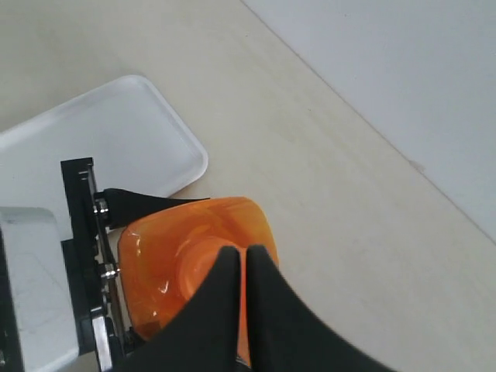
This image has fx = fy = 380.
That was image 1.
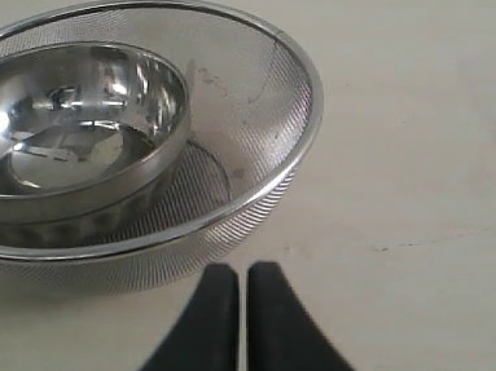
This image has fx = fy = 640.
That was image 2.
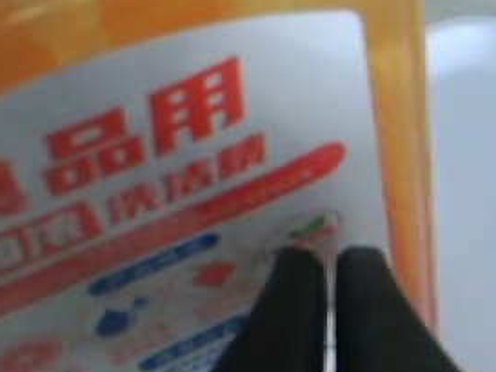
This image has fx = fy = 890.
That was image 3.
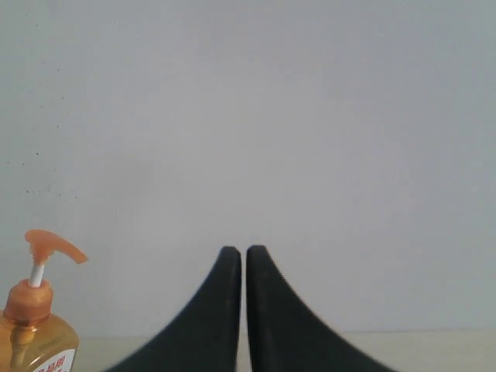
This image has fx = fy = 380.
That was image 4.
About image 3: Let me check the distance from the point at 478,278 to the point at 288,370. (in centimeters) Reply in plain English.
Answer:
Straight-line distance, the point at 478,278 to the point at 288,370: 19.5 cm.
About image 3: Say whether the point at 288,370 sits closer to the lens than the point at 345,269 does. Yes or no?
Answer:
yes
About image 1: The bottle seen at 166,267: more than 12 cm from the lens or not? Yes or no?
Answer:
yes
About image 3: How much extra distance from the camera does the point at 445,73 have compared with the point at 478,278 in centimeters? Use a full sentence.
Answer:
The depth of the point at 445,73 minus the depth of the point at 478,278 comes out to 5.1 cm.
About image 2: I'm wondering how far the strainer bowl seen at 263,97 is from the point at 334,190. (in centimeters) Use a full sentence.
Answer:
Going straight from the point at 334,190 to the strainer bowl seen at 263,97 covers 6.8 cm.
